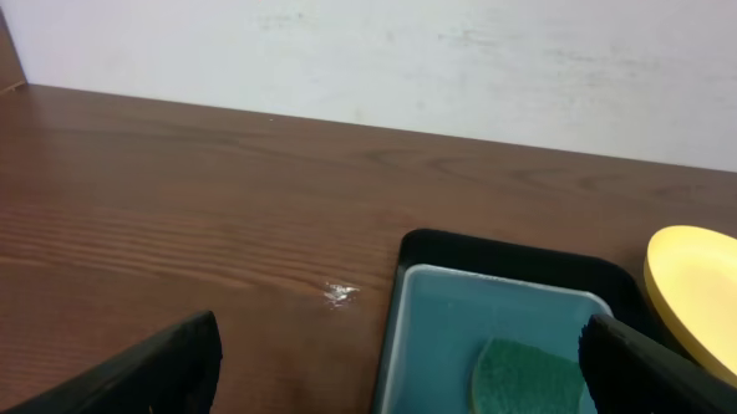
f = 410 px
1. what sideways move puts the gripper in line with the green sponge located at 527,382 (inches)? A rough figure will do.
3 inches to the right
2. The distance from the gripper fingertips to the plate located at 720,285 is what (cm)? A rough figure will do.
40 centimetres
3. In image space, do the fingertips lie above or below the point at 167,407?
above
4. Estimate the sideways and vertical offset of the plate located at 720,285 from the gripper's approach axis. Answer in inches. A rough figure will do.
11 inches to the right, 7 inches down
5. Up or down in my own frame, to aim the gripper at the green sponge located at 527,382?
down
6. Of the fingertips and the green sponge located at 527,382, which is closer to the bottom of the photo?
the green sponge located at 527,382
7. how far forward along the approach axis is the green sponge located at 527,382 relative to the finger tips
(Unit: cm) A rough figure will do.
10 centimetres
